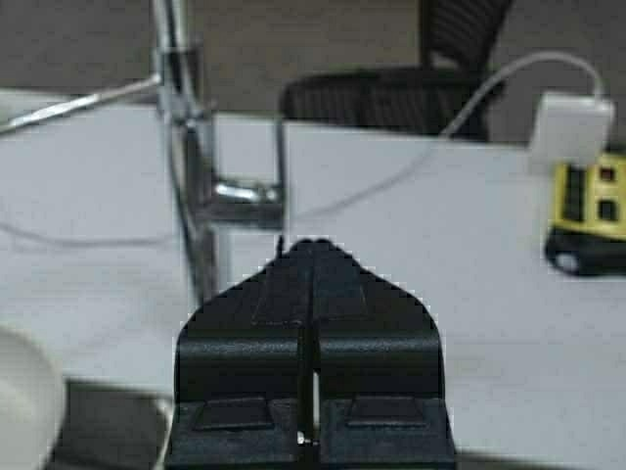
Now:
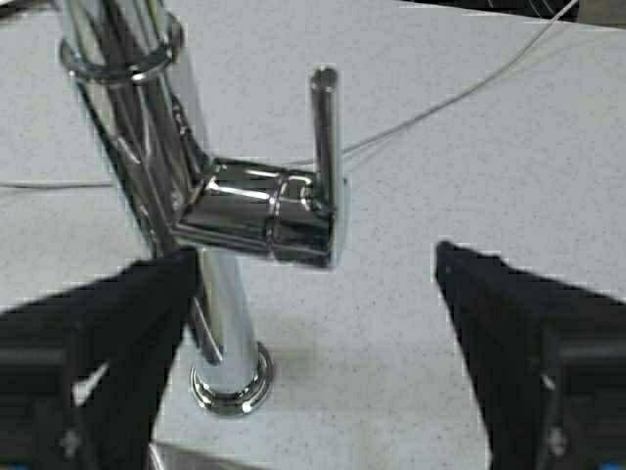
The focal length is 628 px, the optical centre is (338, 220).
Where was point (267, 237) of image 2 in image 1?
[249, 215]
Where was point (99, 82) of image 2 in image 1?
[171, 126]
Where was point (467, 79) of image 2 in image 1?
[384, 177]
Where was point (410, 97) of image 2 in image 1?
[344, 188]
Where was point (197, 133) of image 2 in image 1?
[213, 159]
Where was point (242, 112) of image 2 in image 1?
hidden
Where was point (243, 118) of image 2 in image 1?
hidden
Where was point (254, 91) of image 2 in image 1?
hidden
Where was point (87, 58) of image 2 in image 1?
[167, 114]
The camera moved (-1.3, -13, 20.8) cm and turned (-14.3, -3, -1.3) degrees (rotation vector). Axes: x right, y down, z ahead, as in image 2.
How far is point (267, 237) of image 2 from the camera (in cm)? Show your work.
Match in image 1: (249, 215)
Lens distortion: small
With the camera's turn undone = (249, 215) rotated by (14.3, 3, 1.3) degrees = (282, 53)
Parallax in y = 53 - 237 = -184 px
Pixels from centre = 53 - 220 = -167 px
Depth = (focal length × move down - pixels from centre × move ahead) / parallax = (628 × (-13) - (-167) × 20.8) / (-184) = (-8164 - (-3473.6)) / (-184) = -4690.4 / (-184) = 25.5 cm
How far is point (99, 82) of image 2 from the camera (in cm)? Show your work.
Match in image 1: (171, 126)
Lens distortion: small
With the camera's turn undone = (171, 126) rotated by (14.3, 3, 1.3) degrees = (199, -46)
Parallax in y = -46 - 82 = -128 px
Pixels from centre = -46 - 220 = -266 px
Depth = (focal length × move down - pixels from centre × move ahead) / parallax = (628 × (-13) - (-266) × 20.8) / (-128) = (-8164 - (-5532.8)) / (-128) = -2631.2 / (-128) = 20.6 cm
